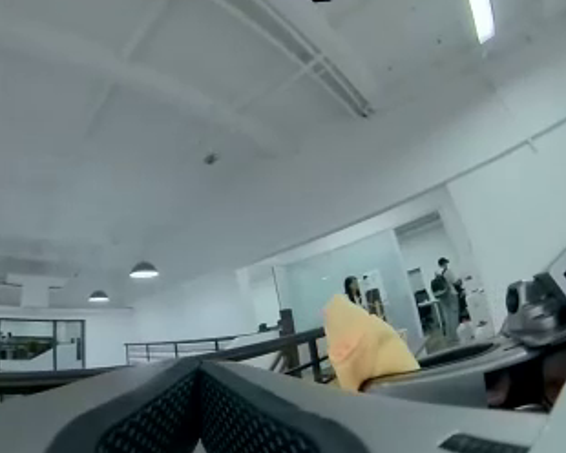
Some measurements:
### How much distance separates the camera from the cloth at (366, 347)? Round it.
0.2 m

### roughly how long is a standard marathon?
About 42.2 km

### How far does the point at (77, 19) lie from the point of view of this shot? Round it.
1.6 m

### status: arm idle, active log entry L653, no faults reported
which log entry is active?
L653

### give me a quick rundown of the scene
It's a tilted, wide view of a bright indoor space with white walls and a high white ceiling. A pale yellow cloth-like item sits near a grey surface, with dark mesh gripper parts at the bottom edge. People are visible in the background near a glass partition and a doorway.

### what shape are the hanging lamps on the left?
They are dome-shaped, like shallow upturned bowls.

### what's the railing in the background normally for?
Keeping people from falling

